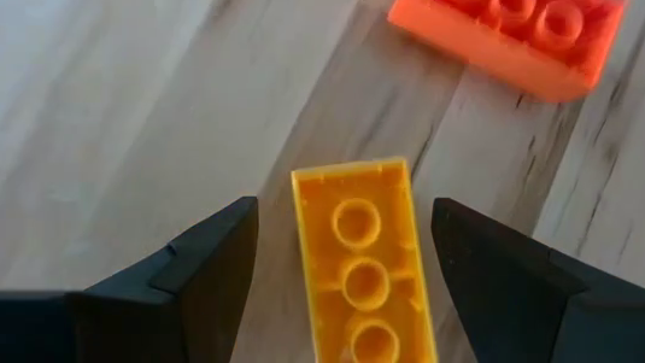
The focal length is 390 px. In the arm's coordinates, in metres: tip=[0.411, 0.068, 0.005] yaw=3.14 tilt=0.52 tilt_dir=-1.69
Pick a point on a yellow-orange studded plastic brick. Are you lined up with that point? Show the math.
Yellow-orange studded plastic brick: at (364, 263)
Spot straight below the gripper: (353, 217)
Gap right in the picture ≈ 0.002 m
Gap up in the picture ≈ -0.011 m
Picture right, in the arm's axes = (cos(yaw), sin(yaw)) = (cos(3.14), sin(3.14)) = (-1.000, 0.002)
Picture up, in the arm's axes = (-sin(yaw), cos(yaw)) = (-0.002, -1.000)
Move = gap right · picture right + gap up · picture up = 0.002 · (-1.000, 0.002) + (-0.011) · (-0.002, -1.000) = (-0.002, 0.011) m
Goal = tip + move = (0.411, 0.068) + (-0.002, 0.011) = (0.409, 0.079) m
Distance to move = √((-0.002)² + 0.011²) = 0.011 m
Lined up (within 0.02 m)? 0.011 < 0.02, so yes
